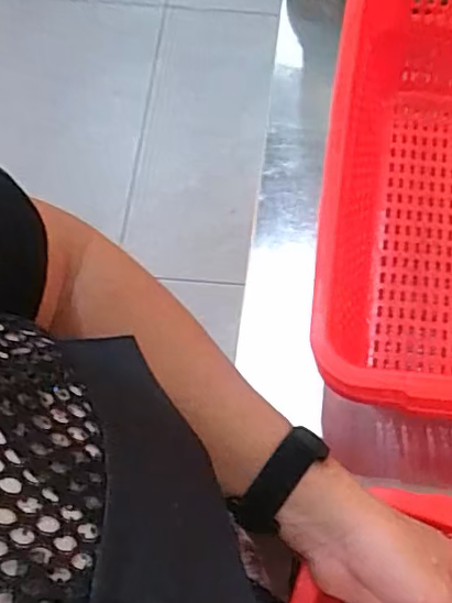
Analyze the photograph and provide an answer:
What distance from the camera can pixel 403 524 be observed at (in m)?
0.330

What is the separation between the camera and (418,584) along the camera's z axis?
313mm

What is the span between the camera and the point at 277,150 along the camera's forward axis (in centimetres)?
65.0

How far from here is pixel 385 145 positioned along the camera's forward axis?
566 millimetres

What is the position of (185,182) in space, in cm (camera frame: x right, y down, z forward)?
(-8.9, -28.0, 166.0)

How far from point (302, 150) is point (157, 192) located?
42.99 inches

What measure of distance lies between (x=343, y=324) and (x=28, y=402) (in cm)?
30.1

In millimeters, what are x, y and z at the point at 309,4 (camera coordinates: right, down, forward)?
(99, -323, 765)

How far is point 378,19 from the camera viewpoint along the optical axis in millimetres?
545

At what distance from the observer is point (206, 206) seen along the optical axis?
167.4 centimetres

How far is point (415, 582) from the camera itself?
31.3 cm

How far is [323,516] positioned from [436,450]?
0.266 m

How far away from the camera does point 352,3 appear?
51.6cm

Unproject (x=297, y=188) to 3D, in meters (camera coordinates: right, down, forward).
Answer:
(0.070, -0.102, 0.614)

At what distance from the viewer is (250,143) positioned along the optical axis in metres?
1.642
